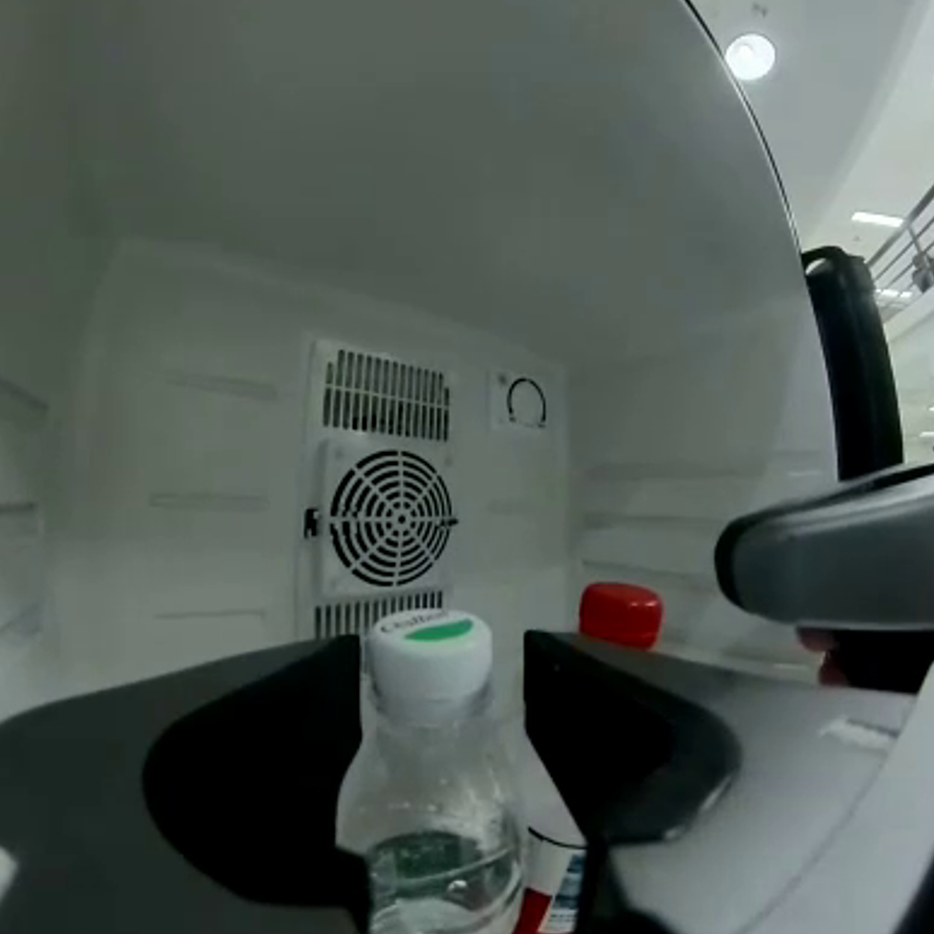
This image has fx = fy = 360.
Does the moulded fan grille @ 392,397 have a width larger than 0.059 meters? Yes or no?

No.

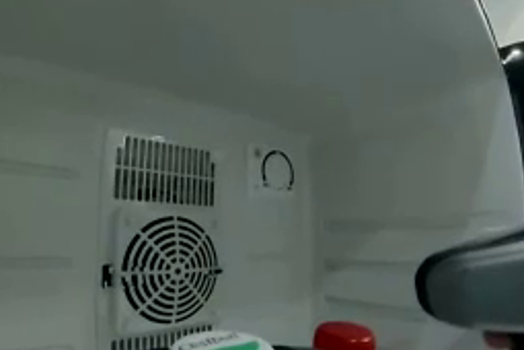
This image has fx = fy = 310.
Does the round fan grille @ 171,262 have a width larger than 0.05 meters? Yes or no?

Yes.

